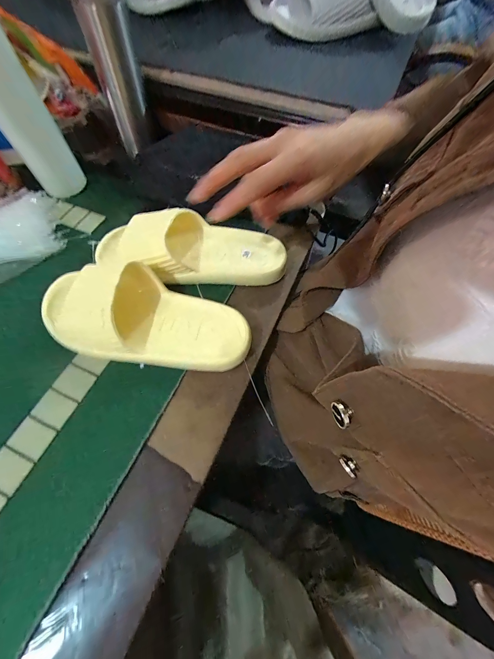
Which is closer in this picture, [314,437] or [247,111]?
[314,437]

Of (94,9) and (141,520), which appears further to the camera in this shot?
(94,9)

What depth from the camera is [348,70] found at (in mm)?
433

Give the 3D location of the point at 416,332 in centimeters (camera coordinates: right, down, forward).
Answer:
(11.6, 0.2, 17.6)

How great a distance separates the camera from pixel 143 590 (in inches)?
7.99

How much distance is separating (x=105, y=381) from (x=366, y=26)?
0.676m

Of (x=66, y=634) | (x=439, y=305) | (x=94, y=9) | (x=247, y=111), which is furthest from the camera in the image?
(x=247, y=111)

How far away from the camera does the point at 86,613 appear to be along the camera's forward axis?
7.80 inches

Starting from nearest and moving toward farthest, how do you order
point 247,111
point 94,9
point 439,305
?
1. point 439,305
2. point 94,9
3. point 247,111

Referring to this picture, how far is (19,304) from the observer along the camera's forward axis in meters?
0.353

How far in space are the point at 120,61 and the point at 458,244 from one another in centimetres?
54.4

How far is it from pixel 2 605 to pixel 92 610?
0.072m

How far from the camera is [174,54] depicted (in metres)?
0.482

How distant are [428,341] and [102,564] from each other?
0.305 meters

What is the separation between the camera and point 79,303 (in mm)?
287

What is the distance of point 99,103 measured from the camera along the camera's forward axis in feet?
1.372

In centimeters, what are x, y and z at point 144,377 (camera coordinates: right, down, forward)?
(-12.0, 5.5, 29.8)

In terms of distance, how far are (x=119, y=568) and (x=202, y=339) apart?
207 millimetres

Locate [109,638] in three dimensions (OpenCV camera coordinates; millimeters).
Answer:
(-103, 231, 191)

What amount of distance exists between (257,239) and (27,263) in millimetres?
309

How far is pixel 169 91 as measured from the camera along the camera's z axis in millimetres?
391

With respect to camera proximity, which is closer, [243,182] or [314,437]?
[243,182]

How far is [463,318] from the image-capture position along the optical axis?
0.493 feet
